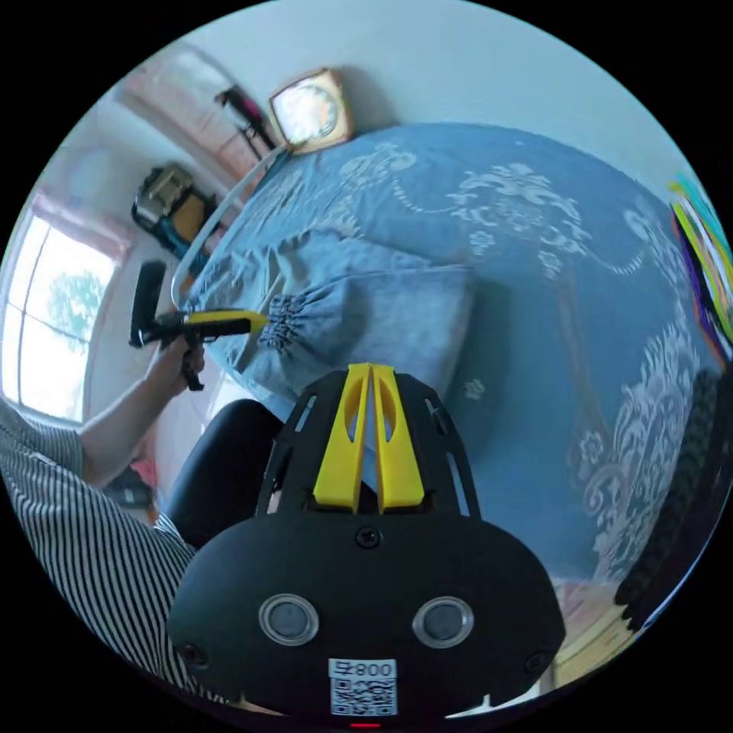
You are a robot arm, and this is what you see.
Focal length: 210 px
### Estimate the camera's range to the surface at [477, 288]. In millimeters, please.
approximately 260 millimeters

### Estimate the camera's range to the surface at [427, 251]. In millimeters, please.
approximately 302 millimeters

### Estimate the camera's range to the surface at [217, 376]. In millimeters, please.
approximately 1384 millimeters

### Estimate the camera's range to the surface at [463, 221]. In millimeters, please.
approximately 289 millimeters

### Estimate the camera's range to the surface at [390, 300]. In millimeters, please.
approximately 275 millimeters

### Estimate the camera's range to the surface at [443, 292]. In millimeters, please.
approximately 248 millimeters

